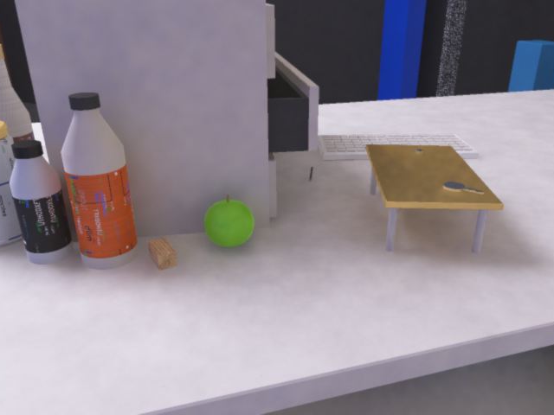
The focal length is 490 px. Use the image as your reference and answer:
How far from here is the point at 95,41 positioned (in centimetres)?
54.0

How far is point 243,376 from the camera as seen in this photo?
1.341ft

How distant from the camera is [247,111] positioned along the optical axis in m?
0.59

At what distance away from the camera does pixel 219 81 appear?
1.890 feet

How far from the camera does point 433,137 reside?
3.303 feet

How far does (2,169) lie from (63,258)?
12.8 cm

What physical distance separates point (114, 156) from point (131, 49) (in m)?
0.12

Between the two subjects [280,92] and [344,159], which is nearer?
[280,92]

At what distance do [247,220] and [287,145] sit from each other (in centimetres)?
11.7

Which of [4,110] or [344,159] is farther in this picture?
[344,159]

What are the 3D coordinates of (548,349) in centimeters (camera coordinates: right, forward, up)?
(74.8, 131.7, -39.2)

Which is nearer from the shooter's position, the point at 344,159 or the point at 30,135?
the point at 30,135

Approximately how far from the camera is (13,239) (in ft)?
2.04

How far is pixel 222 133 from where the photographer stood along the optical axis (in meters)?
0.60

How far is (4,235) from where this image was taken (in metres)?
0.61

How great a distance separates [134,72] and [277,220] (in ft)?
0.88

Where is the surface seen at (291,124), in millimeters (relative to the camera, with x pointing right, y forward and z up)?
(19, 624, 107)
